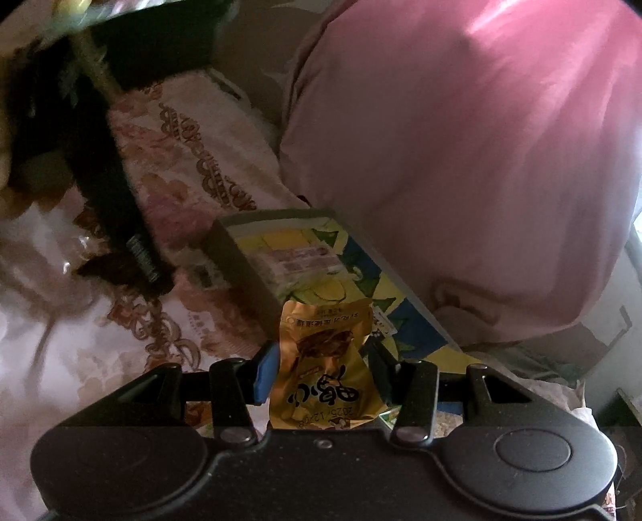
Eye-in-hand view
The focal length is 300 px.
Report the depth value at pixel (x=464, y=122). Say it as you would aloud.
five hundred fourteen millimetres
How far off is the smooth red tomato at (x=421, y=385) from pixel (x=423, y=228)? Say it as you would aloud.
smooth red tomato not visible
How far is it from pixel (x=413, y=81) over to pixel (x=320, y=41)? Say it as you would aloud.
two hundred twenty millimetres
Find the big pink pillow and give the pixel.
(x=462, y=160)
